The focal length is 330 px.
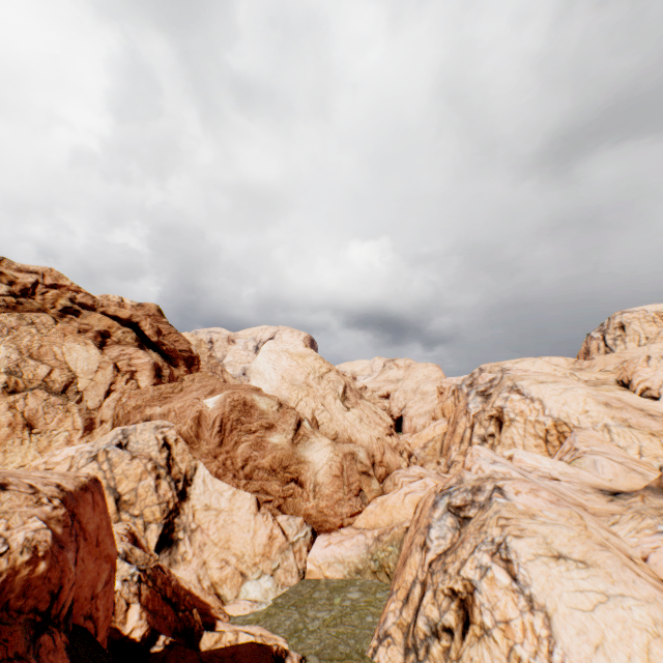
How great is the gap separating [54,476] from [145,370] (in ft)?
111

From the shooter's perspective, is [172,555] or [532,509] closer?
[532,509]

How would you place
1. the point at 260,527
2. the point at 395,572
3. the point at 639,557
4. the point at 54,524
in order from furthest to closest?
the point at 260,527 → the point at 395,572 → the point at 639,557 → the point at 54,524

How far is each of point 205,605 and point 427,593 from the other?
1278 centimetres

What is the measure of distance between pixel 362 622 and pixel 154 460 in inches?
684

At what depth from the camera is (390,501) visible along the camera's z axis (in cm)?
2797

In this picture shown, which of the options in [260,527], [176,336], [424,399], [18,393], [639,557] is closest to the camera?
[639,557]

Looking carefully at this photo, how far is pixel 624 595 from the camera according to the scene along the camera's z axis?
1043 centimetres

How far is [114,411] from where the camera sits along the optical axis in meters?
32.8

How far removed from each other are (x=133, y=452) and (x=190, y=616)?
13164mm

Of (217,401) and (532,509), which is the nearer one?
(532,509)

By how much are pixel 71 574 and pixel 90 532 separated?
2448mm

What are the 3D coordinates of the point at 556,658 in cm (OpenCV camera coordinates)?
(664, 964, 977)

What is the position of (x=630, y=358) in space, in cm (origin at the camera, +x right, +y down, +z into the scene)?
(3961, 364, 4394)

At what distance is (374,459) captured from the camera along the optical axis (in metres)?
34.2

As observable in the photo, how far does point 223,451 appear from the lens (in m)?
27.2

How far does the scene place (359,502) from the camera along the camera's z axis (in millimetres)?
29109

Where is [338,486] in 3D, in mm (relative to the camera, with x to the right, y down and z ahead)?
(579, 13308, 28484)

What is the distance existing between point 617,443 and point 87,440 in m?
44.9

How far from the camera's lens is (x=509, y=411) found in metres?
34.2

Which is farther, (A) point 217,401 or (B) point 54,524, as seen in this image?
(A) point 217,401

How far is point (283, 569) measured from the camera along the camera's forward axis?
76.0 feet

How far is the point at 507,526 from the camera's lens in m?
13.0
